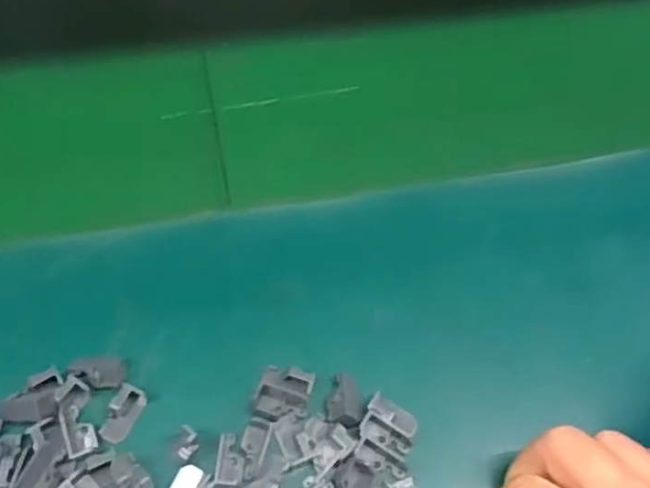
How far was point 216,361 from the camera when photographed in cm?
30.0

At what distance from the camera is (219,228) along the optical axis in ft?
1.04

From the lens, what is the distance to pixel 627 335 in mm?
330

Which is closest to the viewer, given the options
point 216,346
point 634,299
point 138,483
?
point 138,483

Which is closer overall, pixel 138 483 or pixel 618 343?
pixel 138 483

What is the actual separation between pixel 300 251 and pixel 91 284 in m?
0.10

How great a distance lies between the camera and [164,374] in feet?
0.96

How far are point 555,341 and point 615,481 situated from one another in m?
0.10

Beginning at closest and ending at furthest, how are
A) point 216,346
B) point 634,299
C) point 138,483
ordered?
point 138,483 → point 216,346 → point 634,299

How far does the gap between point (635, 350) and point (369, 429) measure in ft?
0.44

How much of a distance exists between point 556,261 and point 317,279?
12.1 cm

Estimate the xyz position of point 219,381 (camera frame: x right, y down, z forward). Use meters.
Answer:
(-0.045, 0.058, 0.296)

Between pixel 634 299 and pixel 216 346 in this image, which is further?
pixel 634 299

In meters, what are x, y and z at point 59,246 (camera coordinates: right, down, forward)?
(-0.125, 0.001, 0.320)

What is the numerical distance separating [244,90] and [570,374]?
0.24m

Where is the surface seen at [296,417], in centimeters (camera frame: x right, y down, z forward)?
(-1.2, 7.1, 28.6)

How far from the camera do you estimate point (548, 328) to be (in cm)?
32.7

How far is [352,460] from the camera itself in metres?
0.28

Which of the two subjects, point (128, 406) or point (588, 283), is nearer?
point (128, 406)

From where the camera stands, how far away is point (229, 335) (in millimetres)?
306

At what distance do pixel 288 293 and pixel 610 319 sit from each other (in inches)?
6.04

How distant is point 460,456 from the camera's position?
29.2 centimetres

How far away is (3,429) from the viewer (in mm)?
274
